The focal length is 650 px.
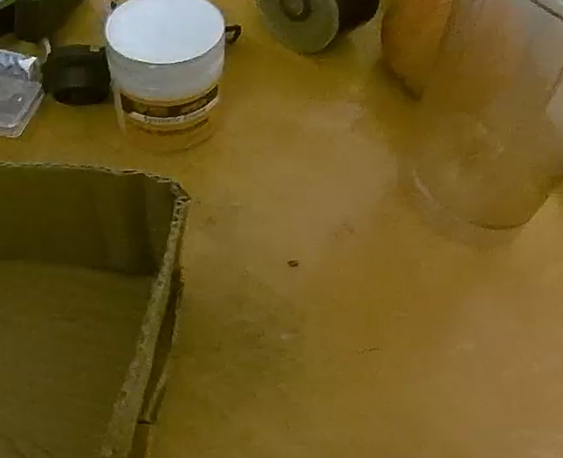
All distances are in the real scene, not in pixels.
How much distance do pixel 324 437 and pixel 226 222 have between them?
10.8 cm

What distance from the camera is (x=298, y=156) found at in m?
0.328

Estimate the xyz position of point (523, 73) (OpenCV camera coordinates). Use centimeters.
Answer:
(8.6, -5.9, 22.1)

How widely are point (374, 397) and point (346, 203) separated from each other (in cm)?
9.7

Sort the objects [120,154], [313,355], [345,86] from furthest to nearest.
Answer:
[345,86], [120,154], [313,355]

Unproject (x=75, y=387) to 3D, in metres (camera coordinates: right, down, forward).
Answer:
(-0.082, 0.062, 0.246)

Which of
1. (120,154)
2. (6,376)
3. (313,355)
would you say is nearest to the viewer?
(6,376)

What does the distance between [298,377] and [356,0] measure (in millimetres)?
205

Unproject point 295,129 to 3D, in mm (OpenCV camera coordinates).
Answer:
(8, -52, 337)

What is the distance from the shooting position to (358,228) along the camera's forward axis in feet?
1.013

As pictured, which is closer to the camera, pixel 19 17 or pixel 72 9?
pixel 19 17

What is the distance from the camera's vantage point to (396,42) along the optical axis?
0.342 metres

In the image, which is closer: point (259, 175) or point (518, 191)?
point (518, 191)

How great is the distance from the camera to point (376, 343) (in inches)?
10.93

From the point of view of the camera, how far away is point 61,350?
254mm

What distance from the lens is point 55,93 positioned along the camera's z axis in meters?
0.316

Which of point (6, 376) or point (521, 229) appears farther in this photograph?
point (521, 229)

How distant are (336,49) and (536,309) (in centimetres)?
18.4

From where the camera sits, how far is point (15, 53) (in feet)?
1.034

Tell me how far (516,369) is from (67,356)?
0.196 metres

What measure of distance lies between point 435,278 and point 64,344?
0.552 feet

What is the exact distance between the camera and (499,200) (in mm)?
280

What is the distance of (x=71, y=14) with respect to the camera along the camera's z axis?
374 millimetres
